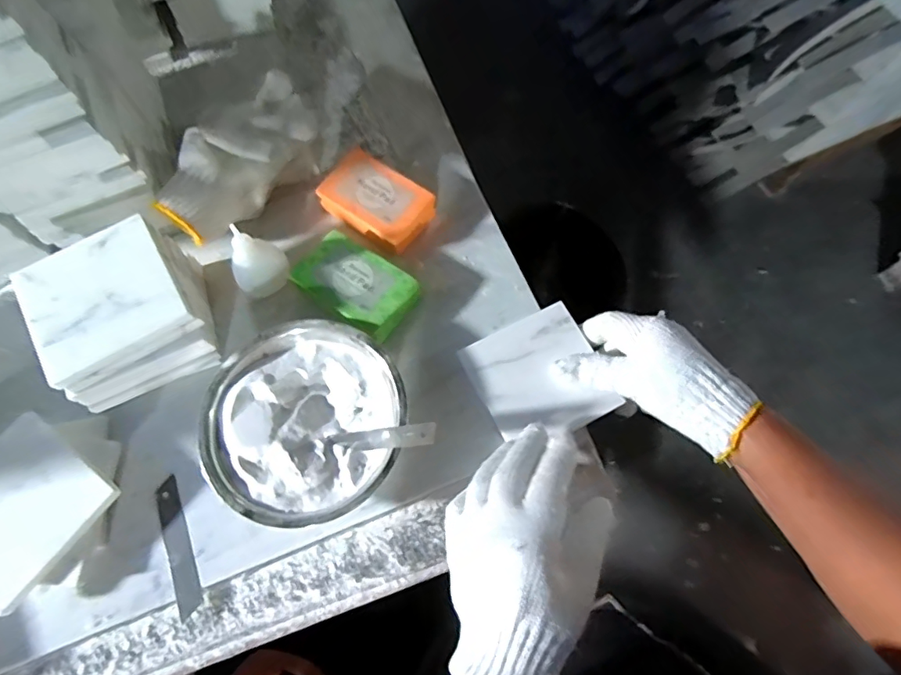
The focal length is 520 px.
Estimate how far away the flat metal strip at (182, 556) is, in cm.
39.0
